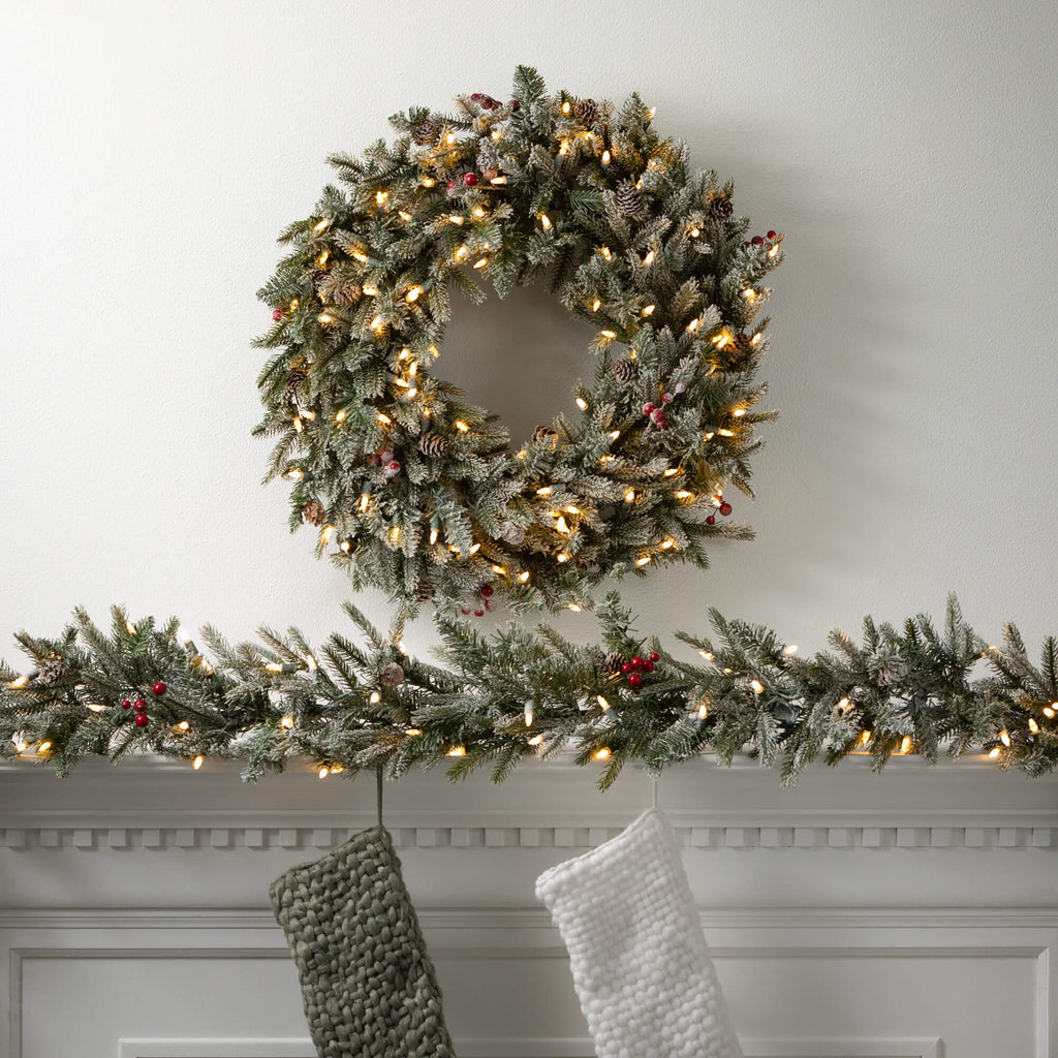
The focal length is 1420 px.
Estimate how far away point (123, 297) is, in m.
2.062
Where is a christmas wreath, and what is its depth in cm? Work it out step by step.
Position in the image: (447, 447)
Edges: (359, 587), (663, 138)
Size in pixels = √((663 − 359)² + (587 − 138)²) = 542 px
Real size ≈ 73.0 cm
Depth = focal length × real size / size in pixels = 1420 × 73.0 / 542 = 191.3 cm
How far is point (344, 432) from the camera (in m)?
1.894
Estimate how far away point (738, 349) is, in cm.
192.3
